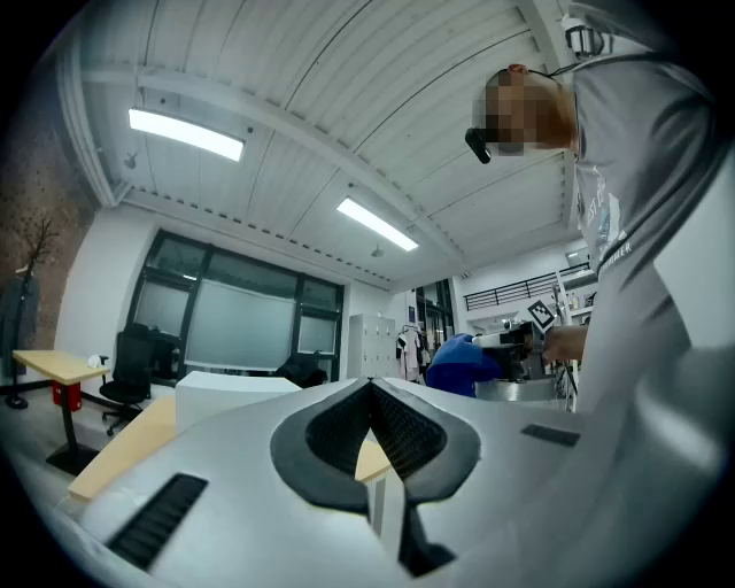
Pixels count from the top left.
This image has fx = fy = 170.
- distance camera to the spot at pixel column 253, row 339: 2.52 meters
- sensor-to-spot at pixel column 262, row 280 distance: 2.90 meters
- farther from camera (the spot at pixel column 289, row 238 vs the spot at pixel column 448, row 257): The spot at pixel column 448, row 257
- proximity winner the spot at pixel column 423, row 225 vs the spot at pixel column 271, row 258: The spot at pixel column 423, row 225
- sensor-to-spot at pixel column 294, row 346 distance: 2.88 meters
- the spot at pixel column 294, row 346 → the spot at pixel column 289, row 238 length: 1.91 meters
